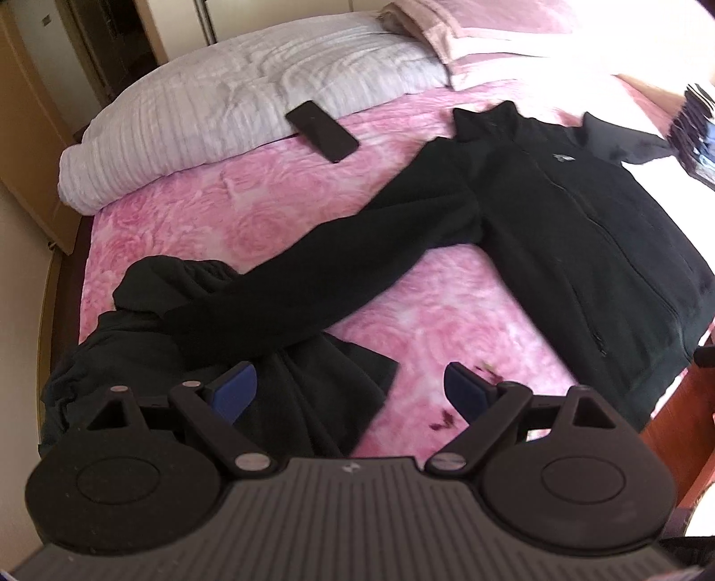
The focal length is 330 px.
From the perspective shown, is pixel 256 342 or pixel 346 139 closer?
pixel 256 342

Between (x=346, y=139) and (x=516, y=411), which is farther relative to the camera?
(x=346, y=139)

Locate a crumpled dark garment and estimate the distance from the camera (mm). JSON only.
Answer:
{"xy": [138, 361], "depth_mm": 296}

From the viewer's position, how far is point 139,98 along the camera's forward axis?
0.563 metres

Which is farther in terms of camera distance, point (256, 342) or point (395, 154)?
point (395, 154)

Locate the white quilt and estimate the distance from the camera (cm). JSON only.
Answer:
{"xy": [250, 90], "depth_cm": 59.4}

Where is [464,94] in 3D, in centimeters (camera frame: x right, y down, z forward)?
(28.0, -49.0, 70.3)

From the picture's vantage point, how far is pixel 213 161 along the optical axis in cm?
58.6

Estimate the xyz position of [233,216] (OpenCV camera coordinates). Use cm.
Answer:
(-20.2, -12.0, 51.8)

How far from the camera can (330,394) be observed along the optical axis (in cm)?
32.2

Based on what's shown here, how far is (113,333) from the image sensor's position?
327 mm

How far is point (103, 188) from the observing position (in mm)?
483

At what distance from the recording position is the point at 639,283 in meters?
0.389

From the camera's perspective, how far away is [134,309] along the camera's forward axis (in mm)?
372

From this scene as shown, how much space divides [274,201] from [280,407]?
1.184 feet

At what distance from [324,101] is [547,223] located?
0.497 m

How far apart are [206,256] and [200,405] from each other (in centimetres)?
44.1

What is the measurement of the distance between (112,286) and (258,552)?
566 millimetres

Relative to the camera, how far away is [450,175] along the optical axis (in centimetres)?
52.5
